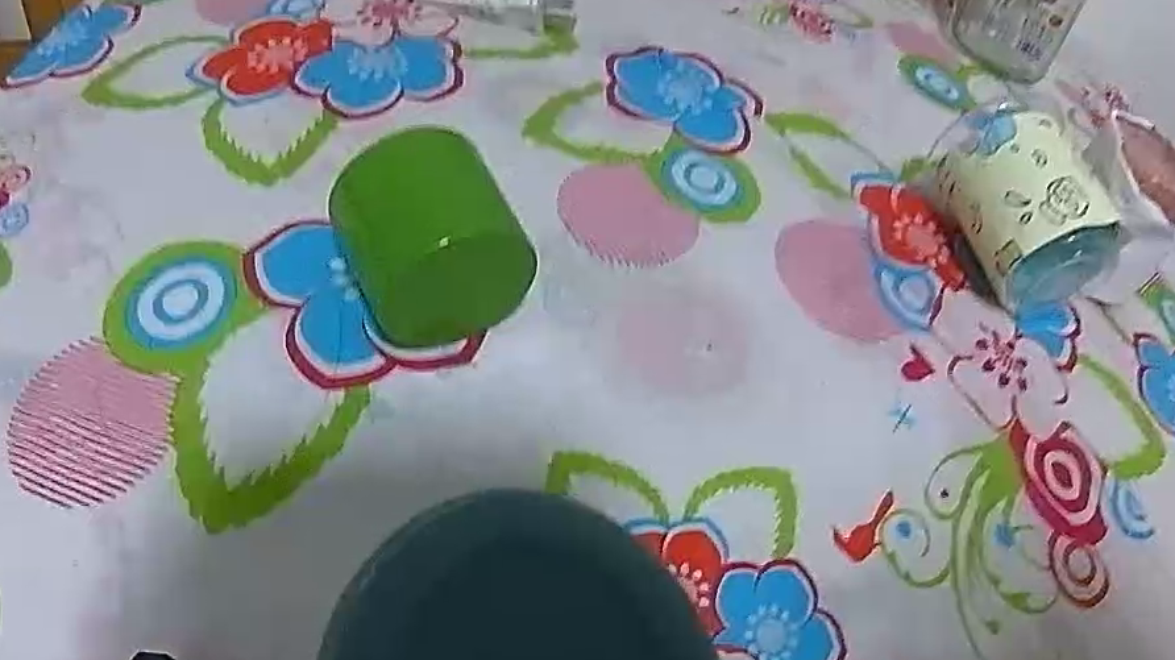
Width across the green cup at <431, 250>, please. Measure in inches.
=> My estimate is 1.9 in.
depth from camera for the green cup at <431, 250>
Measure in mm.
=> That's 211 mm.
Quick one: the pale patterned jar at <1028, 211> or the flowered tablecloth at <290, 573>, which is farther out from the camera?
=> The pale patterned jar, it's more distant.
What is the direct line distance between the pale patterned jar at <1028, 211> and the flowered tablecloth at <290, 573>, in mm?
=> I'd say 290 mm.
